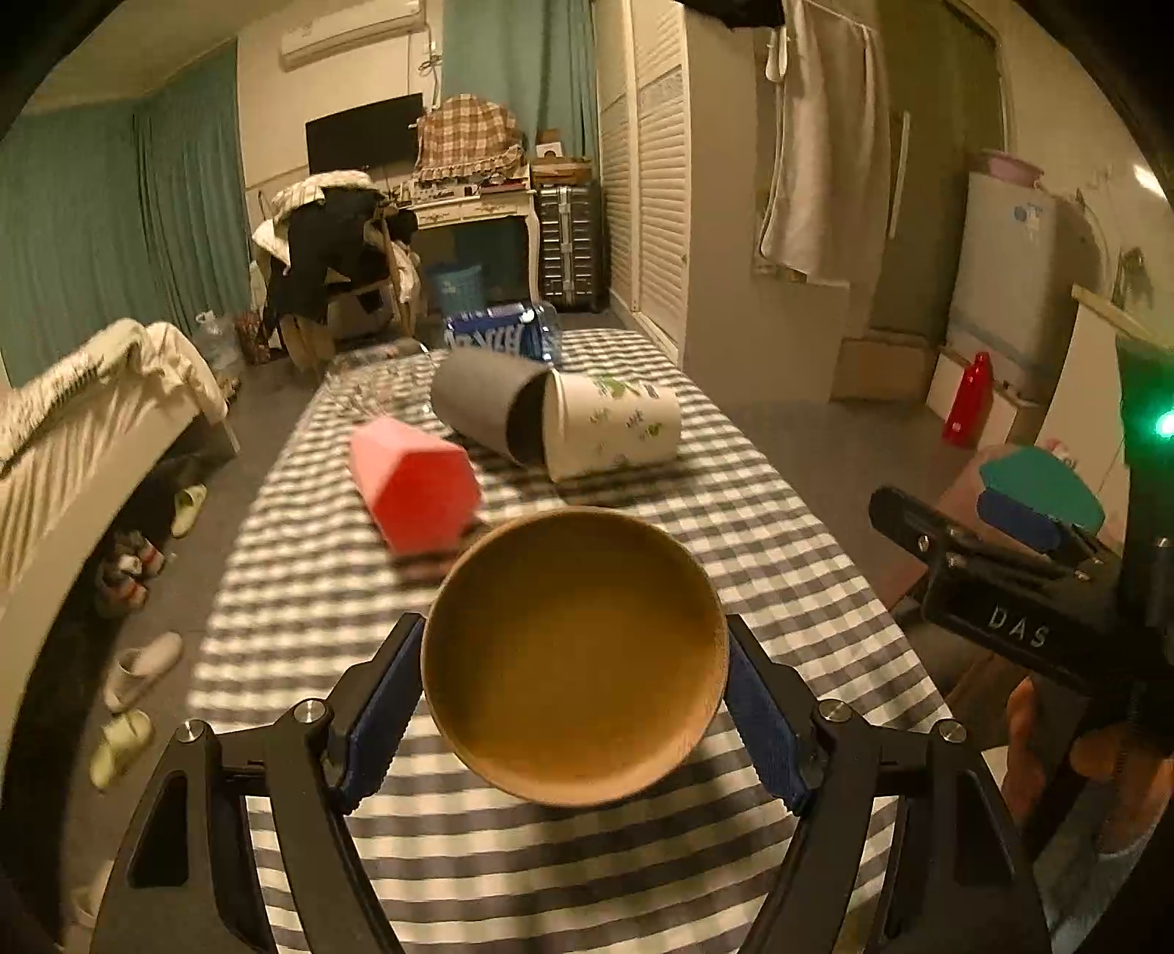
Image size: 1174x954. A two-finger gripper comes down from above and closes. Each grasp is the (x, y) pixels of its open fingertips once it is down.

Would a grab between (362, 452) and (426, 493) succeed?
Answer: No

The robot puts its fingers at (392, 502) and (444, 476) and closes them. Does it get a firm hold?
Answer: No

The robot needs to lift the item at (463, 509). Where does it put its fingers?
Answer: [[349, 523], [485, 457]]

